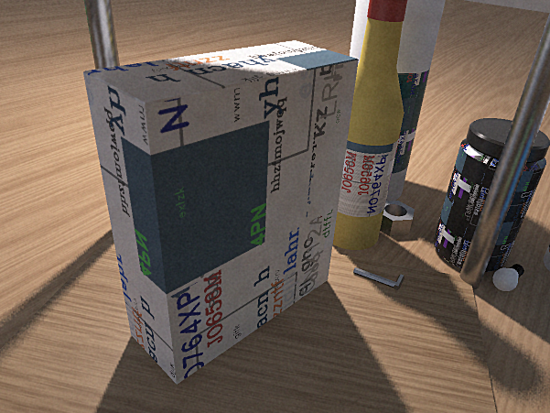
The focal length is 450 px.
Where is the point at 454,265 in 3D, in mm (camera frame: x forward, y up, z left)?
(431, -58, -177)

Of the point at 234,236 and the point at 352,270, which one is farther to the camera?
the point at 352,270

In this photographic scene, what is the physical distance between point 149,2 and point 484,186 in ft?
5.20

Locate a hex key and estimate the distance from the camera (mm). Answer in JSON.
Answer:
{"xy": [381, 279], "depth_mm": 395}

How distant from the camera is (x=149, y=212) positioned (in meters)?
0.24

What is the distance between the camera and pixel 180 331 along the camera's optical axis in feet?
0.93

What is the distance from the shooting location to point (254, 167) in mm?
268

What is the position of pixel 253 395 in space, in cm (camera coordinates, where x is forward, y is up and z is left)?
(29.9, -12.5, 1.4)

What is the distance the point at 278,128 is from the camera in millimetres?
269

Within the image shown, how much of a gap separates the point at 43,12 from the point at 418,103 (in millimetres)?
1299

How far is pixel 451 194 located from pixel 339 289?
5.54 inches

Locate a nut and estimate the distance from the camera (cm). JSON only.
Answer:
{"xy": [396, 222], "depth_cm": 46.3}

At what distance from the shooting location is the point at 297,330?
0.35 metres

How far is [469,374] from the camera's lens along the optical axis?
316mm

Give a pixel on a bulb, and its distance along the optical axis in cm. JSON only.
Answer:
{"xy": [508, 277], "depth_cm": 39.1}

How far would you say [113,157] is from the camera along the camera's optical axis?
0.25m

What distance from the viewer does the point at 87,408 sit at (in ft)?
0.95

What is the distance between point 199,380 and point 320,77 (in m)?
0.22

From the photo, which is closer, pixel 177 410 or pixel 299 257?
pixel 177 410

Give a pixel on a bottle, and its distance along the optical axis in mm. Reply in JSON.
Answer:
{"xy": [372, 126], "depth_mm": 378}
